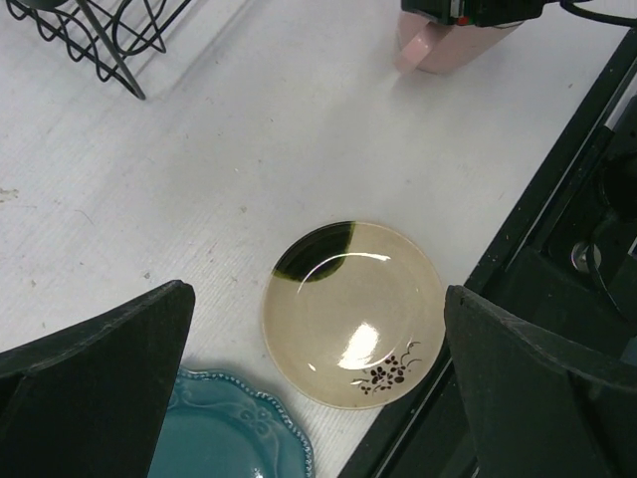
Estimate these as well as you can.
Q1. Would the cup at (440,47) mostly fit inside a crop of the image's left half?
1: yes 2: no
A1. 2

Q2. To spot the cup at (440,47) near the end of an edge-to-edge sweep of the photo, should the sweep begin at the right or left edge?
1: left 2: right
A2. 1

